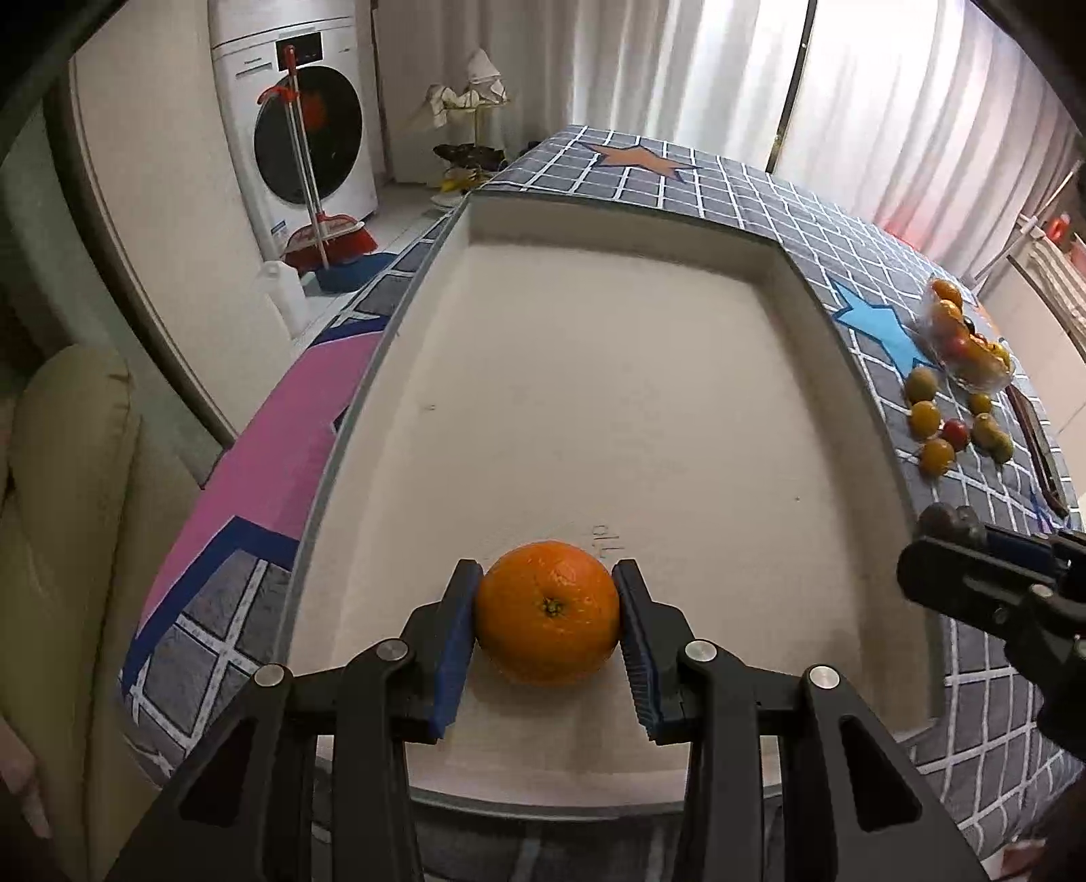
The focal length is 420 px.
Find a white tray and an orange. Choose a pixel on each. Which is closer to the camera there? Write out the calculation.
White tray: pixel (616, 380), depth ≈ 18.0 cm
Orange: pixel (548, 601), depth ≈ 9.2 cm
Compare the depths: 9.2 < 18.0
Answer: orange
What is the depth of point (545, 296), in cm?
21.1
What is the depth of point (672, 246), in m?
0.234
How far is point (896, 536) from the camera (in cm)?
12.0
